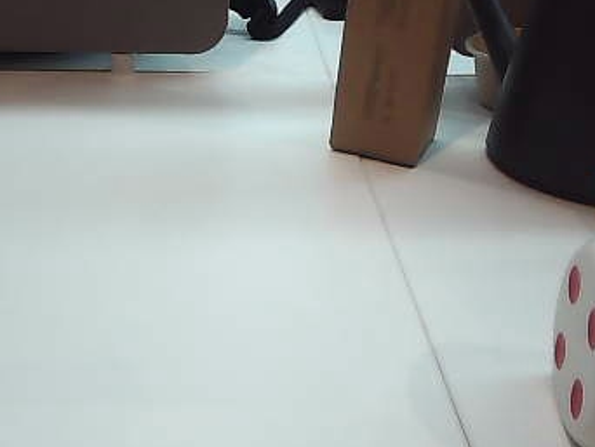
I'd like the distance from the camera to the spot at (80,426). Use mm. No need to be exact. 324mm
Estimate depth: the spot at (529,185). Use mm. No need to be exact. 564mm
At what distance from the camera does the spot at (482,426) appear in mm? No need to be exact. 343mm
